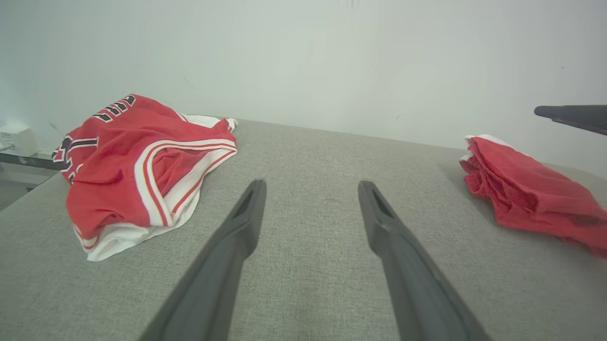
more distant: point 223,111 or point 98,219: point 223,111
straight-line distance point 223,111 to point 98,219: 508 mm
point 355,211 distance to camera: 255 mm
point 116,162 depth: 223 mm
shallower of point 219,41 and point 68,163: point 68,163
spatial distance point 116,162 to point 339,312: 252 mm
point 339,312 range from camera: 176 mm
